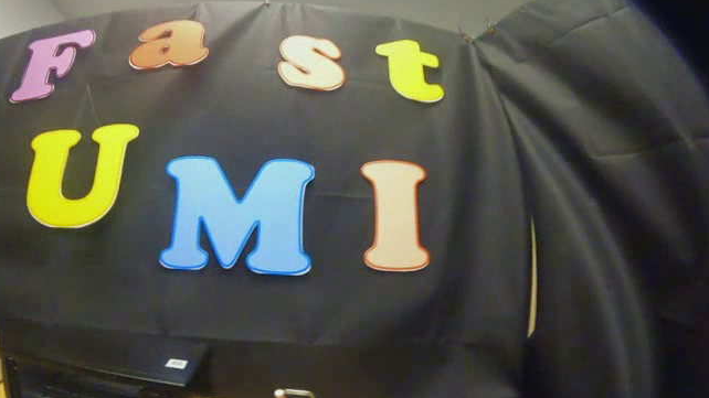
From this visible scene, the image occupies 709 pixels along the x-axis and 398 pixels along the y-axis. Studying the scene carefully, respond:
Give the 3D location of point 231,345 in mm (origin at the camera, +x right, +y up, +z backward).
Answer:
(-257, -364, -675)

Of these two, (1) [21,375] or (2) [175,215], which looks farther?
(2) [175,215]

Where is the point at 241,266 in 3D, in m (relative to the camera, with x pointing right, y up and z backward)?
(-0.246, -0.166, -0.732)

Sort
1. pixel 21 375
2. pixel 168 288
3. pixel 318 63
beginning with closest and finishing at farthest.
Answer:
pixel 21 375 → pixel 168 288 → pixel 318 63

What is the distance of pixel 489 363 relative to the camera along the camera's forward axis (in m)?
0.87

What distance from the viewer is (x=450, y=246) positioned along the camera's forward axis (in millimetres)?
922

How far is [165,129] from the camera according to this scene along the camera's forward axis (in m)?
0.76

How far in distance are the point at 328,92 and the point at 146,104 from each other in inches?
18.68

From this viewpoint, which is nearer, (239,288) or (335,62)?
(239,288)

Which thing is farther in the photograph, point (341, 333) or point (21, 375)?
point (341, 333)

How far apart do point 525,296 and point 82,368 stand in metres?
1.11

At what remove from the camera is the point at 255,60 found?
897 mm

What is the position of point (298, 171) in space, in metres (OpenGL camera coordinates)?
(-0.126, 0.073, -0.822)

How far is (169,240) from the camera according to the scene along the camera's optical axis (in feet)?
2.31

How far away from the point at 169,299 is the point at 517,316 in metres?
0.96

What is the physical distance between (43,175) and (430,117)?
1073mm

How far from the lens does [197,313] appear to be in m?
0.67

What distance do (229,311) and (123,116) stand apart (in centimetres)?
61.9

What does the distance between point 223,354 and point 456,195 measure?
760mm

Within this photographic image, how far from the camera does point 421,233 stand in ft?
2.95

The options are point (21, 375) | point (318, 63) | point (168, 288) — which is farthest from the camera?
point (318, 63)

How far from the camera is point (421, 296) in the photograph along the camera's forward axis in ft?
2.81

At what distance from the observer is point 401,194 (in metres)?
0.91
